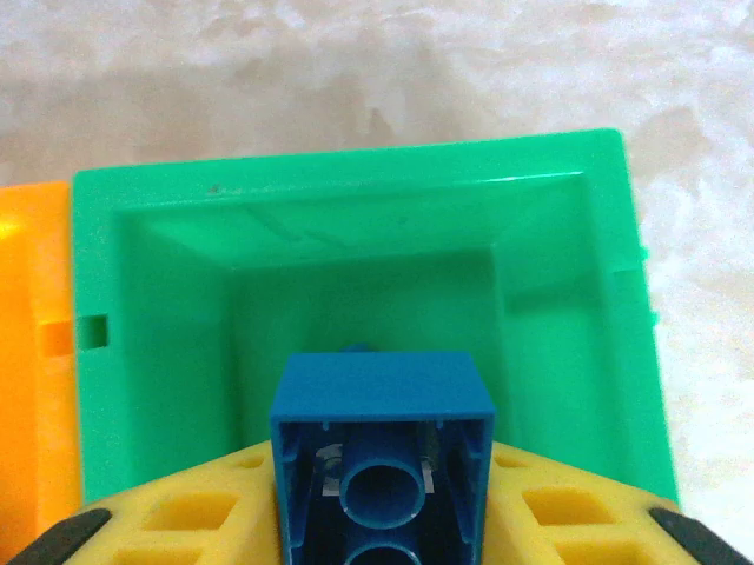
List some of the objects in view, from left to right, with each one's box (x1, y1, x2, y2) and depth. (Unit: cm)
orange plastic bin: [0, 182, 81, 563]; 9.5 cm
green plastic bin: [73, 131, 676, 501]; 13.8 cm

